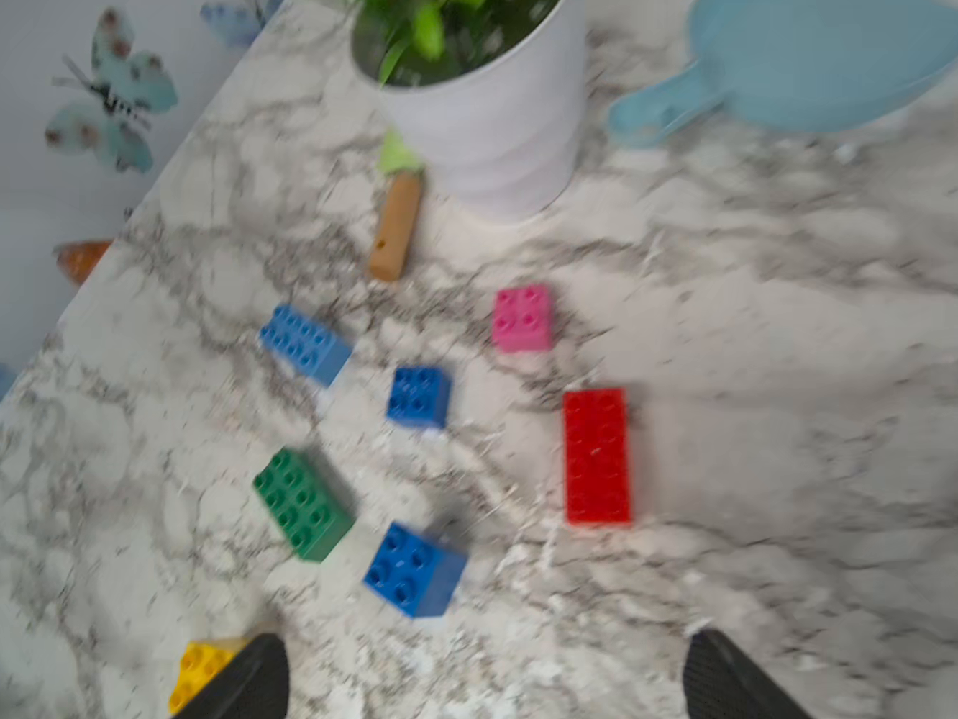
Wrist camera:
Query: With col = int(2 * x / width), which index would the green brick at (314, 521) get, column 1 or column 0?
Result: column 0
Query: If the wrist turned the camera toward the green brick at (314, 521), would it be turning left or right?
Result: left
